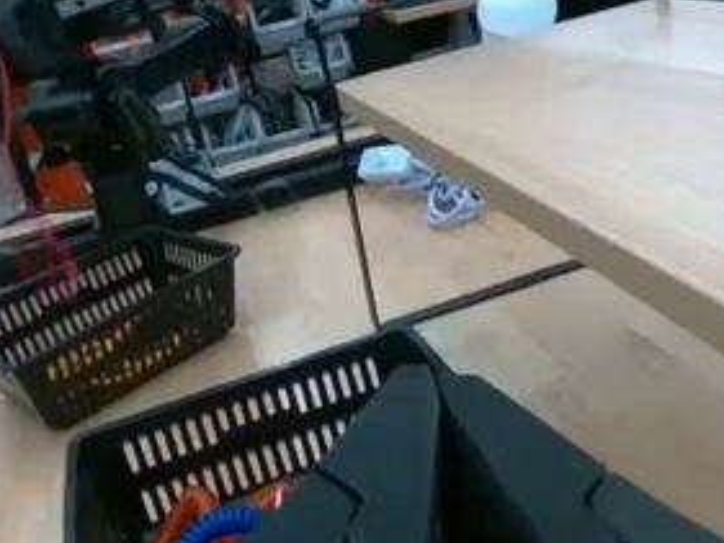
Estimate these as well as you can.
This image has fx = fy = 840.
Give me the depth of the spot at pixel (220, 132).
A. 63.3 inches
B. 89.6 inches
B

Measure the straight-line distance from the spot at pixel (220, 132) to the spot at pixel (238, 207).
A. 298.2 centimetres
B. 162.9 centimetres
B

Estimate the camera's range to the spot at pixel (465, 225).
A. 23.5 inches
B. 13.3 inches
A

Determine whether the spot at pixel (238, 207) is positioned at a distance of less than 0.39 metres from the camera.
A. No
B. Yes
A

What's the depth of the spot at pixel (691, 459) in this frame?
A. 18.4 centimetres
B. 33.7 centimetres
B

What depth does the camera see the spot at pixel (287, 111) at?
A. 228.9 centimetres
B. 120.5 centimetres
A

